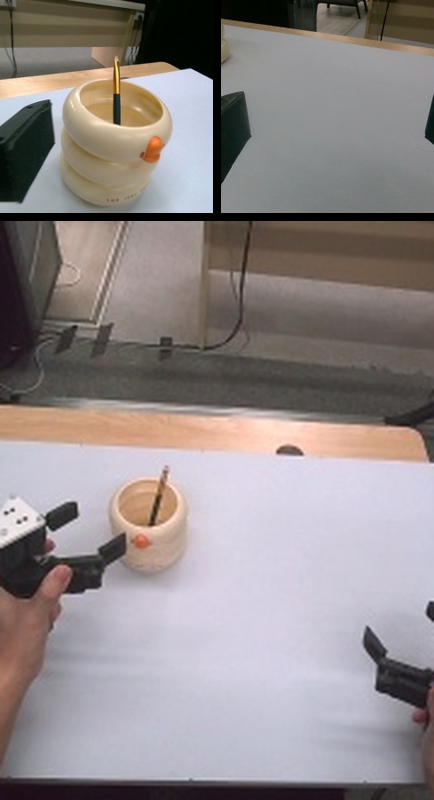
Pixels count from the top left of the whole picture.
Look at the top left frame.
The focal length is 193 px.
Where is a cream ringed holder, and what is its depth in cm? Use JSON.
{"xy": [115, 142], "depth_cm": 14.3}
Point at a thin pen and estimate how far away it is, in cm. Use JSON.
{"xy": [116, 90], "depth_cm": 19.5}
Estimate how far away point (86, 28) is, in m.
1.570
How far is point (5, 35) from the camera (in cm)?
124.7
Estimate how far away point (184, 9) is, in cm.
123.6
